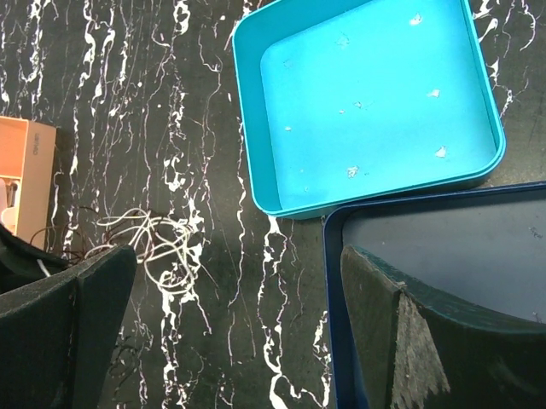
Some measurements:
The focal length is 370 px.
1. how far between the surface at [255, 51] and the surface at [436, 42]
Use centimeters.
Around 16.3 cm
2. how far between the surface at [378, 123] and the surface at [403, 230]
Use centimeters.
Around 9.5 cm
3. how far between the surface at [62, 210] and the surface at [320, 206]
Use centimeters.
Around 40.6 cm
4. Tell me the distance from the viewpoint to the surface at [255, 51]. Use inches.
Around 14.4 in
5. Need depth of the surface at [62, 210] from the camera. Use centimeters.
Around 51.3 cm
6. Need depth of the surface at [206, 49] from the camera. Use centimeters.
Around 42.0 cm
